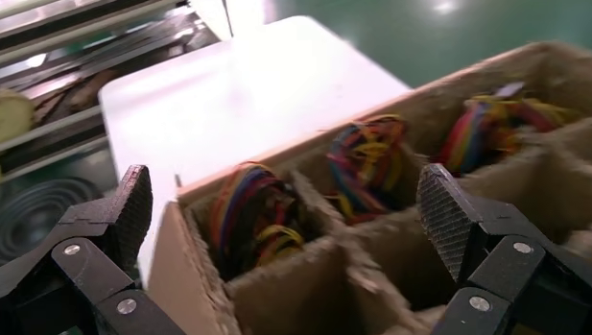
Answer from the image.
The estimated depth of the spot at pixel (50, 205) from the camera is 99 cm.
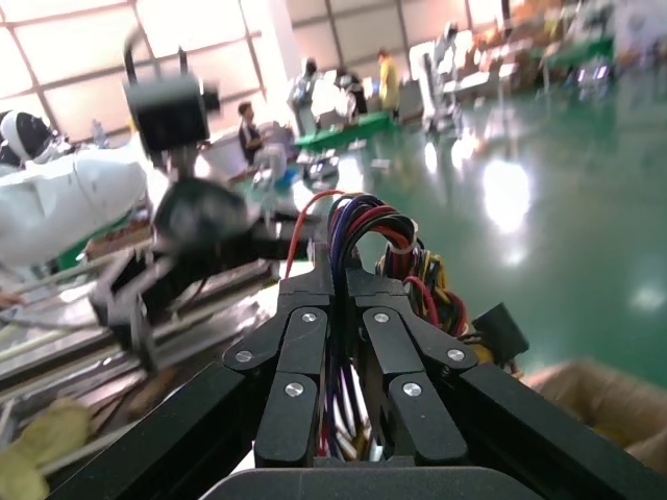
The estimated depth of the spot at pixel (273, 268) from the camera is 146 cm.
